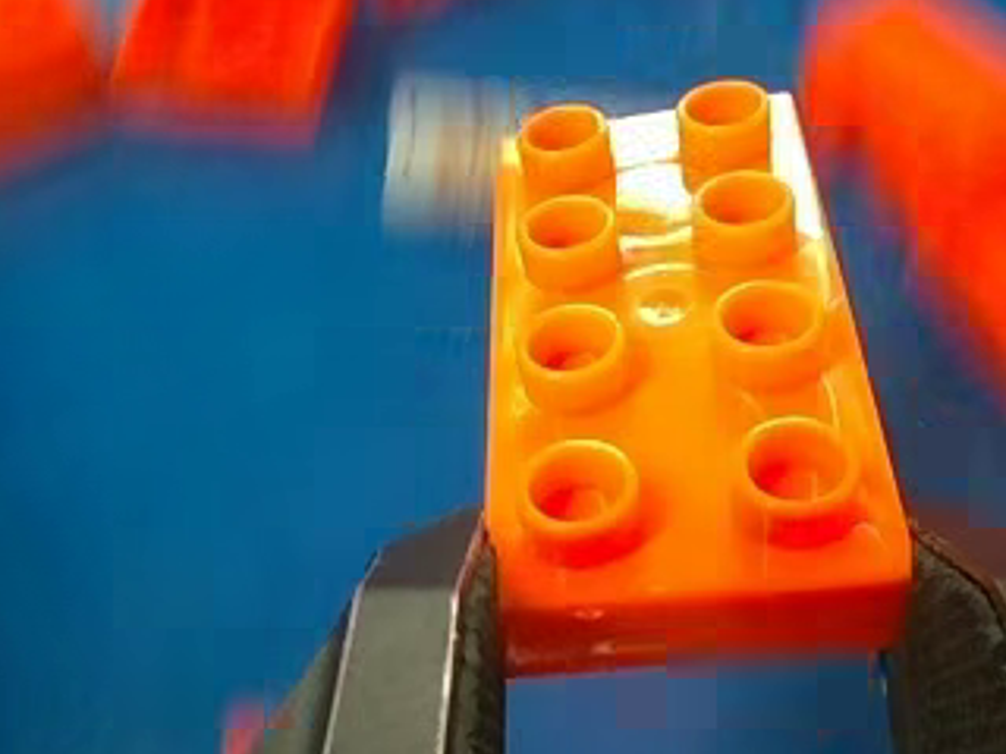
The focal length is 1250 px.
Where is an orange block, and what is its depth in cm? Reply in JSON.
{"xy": [680, 369], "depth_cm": 10.0}
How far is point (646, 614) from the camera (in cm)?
8.8
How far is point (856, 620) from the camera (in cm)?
8.7
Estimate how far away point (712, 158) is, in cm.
11.4
